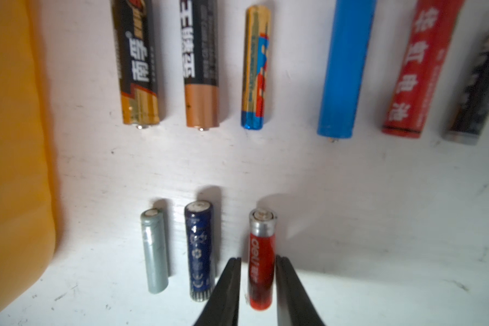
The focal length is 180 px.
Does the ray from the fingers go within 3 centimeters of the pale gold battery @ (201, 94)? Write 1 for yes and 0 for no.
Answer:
0
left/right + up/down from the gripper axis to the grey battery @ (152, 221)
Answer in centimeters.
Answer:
left: 5.1 centimeters / up: 2.4 centimeters
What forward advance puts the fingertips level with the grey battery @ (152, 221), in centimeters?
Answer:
0.6 centimeters
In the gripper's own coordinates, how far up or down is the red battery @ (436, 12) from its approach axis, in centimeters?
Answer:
up: 10.2 centimeters
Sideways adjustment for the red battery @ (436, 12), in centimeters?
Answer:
right: 6.0 centimeters
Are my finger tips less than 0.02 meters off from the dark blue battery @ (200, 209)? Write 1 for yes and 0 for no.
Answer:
0
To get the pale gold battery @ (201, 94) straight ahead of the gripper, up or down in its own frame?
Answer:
up
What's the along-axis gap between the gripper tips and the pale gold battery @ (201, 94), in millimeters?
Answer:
12 millimeters
